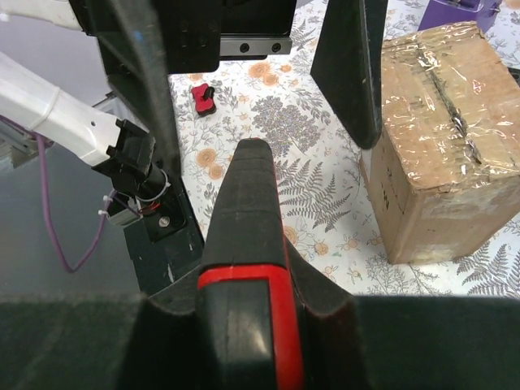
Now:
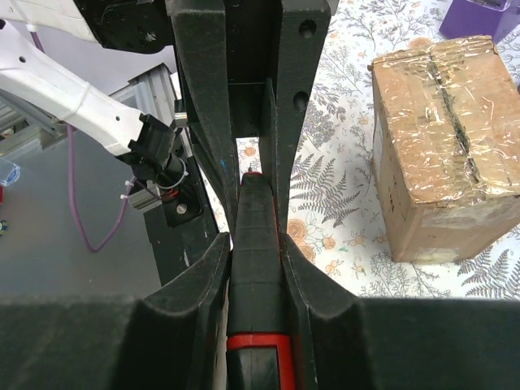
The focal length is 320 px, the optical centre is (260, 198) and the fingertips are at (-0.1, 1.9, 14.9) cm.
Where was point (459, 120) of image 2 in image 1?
[453, 103]
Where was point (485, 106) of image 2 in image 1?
[478, 88]
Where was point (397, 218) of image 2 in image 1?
[393, 213]
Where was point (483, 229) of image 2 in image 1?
[484, 218]
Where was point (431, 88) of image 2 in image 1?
[420, 74]
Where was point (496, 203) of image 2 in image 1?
[501, 185]
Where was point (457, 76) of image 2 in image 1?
[446, 61]
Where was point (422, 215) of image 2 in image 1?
[423, 204]
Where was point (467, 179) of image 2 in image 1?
[468, 161]
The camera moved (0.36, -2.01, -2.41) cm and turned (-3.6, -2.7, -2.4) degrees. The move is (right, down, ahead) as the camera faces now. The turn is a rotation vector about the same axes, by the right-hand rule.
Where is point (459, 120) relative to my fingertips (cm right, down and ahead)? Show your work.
Same point in image 1: (453, 103)
Lens distortion: small
Without the rotation = (453, 103) rotated by (3.6, 2.7, 2.4) degrees = (483, 86)
Parallax in y = 86 - 120 = -34 px
Pixels from centre = 86 - 198 = -112 px
Depth = (focal length * move down - pixels from centre * move ahead) / parallax = (320 * (-2.01) - (-112) * (-2.41)) / (-34) = (-643.2 - 269.92) / (-34) = -913.12 / (-34) = 26.9 cm
Right of the camera ~ 17.0 cm
Down from the camera ~ -6.6 cm
From the fingertips = (right, down, depth) - fingertips = (17.0, -6.6, 26.9) - (-0.1, 1.9, 14.9) = (17.1, -8.5, 12.0) cm
Between the fingers? no
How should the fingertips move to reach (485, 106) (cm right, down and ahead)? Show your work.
Same point in image 1: (478, 88)
Lens distortion: small
Without the rotation = (478, 88) rotated by (3.6, 2.7, 2.4) degrees = (512, 71)
Parallax in y = 71 - 106 = -35 px
Pixels from centre = 71 - 198 = -127 px
Depth = (focal length * move down - pixels from centre * move ahead) / parallax = (320 * (-2.01) - (-127) * (-2.41)) / (-35) = (-643.2 - 306.07) / (-35) = -949.27 / (-35) = 27.1 cm
Right of the camera ~ 19.3 cm
Down from the camera ~ -7.9 cm
From the fingertips = (right, down, depth) - fingertips = (19.3, -7.9, 27.1) - (-0.1, 1.9, 14.9) = (19.4, -9.8, 12.2) cm
Between the fingers? no
